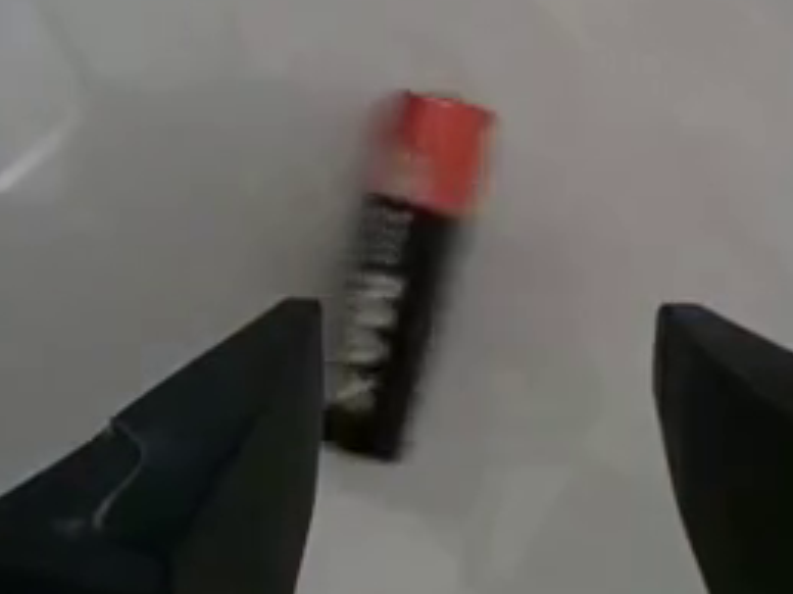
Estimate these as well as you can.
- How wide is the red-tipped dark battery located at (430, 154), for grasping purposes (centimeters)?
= 1.3
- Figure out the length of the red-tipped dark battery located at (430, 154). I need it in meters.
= 0.049
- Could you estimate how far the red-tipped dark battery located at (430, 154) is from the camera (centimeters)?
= 13.6
